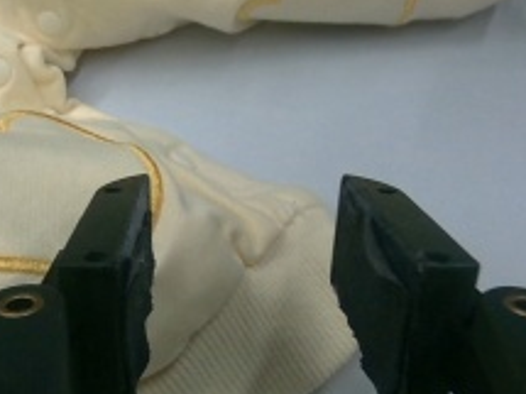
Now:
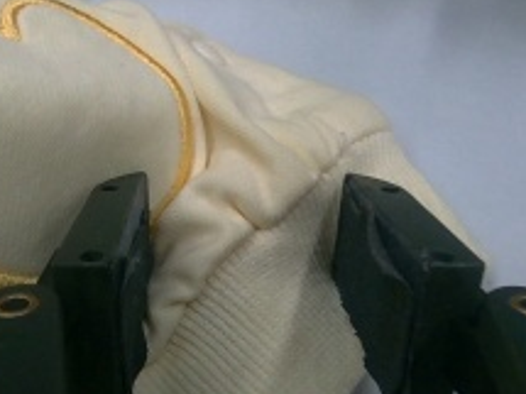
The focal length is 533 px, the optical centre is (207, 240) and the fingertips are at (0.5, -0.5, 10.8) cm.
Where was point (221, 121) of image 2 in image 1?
[197, 193]
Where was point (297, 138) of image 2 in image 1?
[261, 205]
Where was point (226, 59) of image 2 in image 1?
[197, 165]
